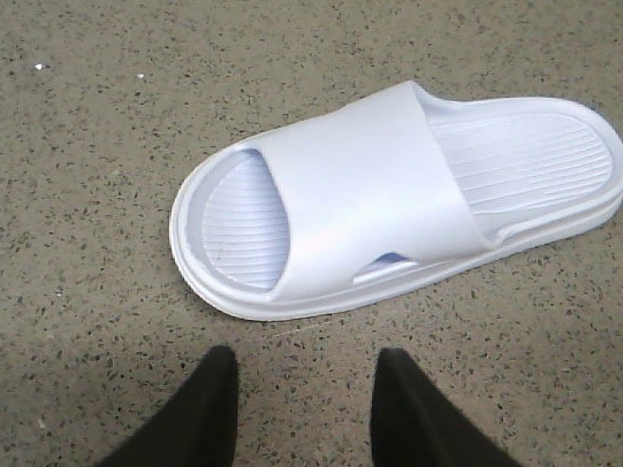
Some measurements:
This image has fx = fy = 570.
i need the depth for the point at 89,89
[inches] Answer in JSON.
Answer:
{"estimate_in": 12.1}
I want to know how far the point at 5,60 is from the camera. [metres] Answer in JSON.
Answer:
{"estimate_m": 0.308}
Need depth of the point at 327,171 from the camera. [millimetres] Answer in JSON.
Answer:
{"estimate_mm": 249}
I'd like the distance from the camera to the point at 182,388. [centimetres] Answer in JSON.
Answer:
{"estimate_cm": 9.3}
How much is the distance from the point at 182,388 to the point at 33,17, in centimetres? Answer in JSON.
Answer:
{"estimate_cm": 30.6}
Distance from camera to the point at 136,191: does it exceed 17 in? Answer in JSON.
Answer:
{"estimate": false}
